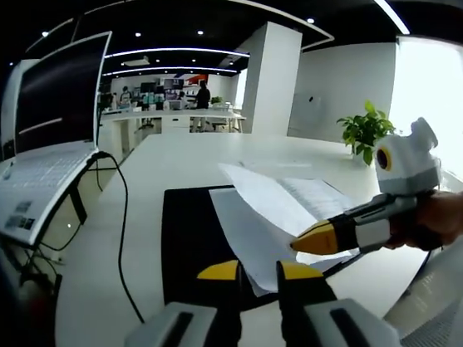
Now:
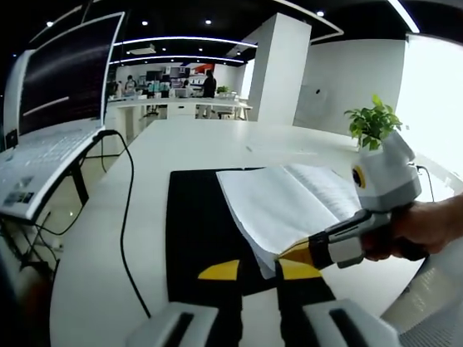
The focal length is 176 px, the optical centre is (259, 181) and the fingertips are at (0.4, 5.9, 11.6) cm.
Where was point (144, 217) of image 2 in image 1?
[140, 239]
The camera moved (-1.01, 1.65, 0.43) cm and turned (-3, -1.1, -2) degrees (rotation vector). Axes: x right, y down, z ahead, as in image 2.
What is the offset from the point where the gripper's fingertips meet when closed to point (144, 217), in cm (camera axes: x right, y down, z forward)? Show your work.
Match in image 1: (140, 239)
Lens distortion: too large to triangulate
Estimated depth: about 24.3 cm
Right of the camera: about -19.2 cm
Down from the camera: about 6.0 cm
From the fingertips = (right, down, depth) - fingertips = (-19.2, 6.0, 24.3) - (0.4, 5.9, 11.6) = (-19.6, 0.1, 12.7) cm
If I closed now, would that point be between the fingertips? no
